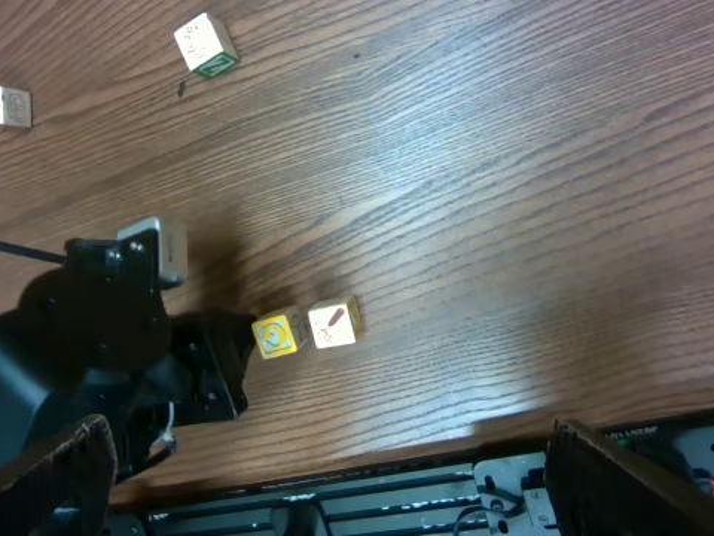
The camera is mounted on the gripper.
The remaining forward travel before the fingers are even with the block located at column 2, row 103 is 0.347 metres.
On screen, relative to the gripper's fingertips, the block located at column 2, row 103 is higher.
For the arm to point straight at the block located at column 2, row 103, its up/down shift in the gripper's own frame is 0.028 metres up.
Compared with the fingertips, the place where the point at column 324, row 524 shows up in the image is lower.
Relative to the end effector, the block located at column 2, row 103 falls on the left.
